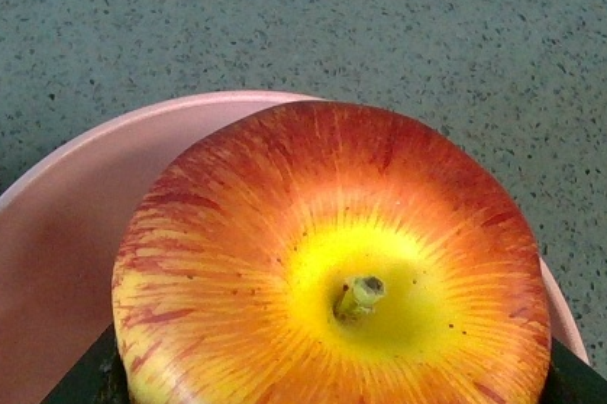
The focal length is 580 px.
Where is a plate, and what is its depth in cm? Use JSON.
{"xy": [18, 304], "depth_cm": 12.3}
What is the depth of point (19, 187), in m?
0.119
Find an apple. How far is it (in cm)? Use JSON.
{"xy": [331, 304], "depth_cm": 7.9}
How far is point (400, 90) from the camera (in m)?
0.212
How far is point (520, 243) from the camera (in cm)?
8.2
